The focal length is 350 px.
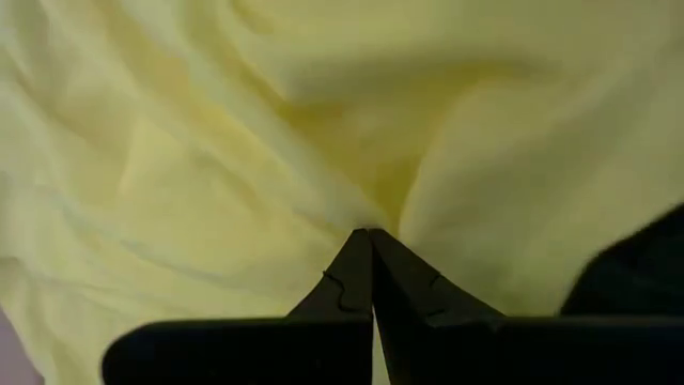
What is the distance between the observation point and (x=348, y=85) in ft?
0.367

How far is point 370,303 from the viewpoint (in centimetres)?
6.4

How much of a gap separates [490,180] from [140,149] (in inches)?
5.22

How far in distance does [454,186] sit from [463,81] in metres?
0.033

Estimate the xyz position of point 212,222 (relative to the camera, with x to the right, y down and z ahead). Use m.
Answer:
(-0.049, 0.012, 0.134)

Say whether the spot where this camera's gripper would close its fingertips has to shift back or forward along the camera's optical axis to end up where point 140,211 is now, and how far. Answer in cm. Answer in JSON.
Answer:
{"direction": "forward", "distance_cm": 3.3}

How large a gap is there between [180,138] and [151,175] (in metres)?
0.021

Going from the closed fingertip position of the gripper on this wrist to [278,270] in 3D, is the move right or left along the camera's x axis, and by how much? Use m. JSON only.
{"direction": "left", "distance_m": 0.033}

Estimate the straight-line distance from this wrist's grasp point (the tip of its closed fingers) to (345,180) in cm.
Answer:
2.6

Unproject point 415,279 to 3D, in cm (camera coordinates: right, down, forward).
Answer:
(1.6, 1.9, 7.4)

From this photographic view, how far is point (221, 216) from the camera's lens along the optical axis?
0.436ft

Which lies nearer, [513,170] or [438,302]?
[438,302]

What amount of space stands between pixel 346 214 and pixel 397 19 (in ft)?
0.206

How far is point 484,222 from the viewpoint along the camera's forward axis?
0.356 feet

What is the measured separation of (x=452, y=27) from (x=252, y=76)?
68 mm

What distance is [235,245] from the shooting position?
0.131 metres

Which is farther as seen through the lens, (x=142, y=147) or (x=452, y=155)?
(x=142, y=147)

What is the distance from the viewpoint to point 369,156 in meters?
0.120

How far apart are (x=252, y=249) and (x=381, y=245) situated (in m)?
0.056

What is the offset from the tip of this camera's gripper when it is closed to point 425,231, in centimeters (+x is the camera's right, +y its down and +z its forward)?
(1.7, -0.6, 0.1)

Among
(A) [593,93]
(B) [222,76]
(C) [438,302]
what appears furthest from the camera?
(B) [222,76]

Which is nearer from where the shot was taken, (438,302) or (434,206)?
(438,302)

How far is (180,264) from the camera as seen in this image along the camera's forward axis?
0.137 m

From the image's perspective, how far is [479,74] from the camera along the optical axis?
105mm

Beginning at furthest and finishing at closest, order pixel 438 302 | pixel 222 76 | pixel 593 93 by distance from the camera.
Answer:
pixel 222 76 > pixel 593 93 > pixel 438 302

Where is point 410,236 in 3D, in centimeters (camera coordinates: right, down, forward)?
(2.3, 1.5, 11.2)

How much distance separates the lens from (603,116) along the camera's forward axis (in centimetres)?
9.7
